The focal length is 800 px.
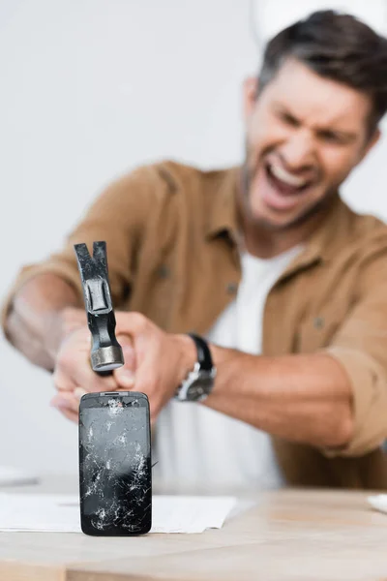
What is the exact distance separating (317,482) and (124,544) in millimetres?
1208

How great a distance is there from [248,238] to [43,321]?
2.16 ft

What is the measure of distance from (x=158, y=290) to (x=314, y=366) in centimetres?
61

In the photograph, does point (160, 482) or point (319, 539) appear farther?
point (160, 482)

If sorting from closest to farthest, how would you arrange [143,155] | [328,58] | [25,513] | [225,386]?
[25,513] → [225,386] → [328,58] → [143,155]

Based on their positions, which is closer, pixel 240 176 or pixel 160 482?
pixel 160 482

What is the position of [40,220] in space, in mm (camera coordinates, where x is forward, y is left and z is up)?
(3160, 606, 277)

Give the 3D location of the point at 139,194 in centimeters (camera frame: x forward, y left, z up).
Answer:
(191, 13, 23)

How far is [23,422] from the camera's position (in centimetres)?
308

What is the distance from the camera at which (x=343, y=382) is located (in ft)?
4.68

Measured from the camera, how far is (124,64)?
10.4 ft

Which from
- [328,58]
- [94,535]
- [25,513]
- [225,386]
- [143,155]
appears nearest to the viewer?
[94,535]

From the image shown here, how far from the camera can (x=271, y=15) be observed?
2.26 metres

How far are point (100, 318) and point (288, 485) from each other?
3.38 feet

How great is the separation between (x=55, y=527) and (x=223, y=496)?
52 cm

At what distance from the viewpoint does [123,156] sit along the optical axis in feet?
10.4

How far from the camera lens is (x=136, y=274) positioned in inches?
74.8

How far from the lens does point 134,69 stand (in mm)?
3182

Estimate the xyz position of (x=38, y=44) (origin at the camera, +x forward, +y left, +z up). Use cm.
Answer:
(323, 63, 100)

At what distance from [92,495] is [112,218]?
1.15m

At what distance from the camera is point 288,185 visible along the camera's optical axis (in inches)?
71.4

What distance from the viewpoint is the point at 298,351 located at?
1.85 m

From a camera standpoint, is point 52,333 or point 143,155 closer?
point 52,333
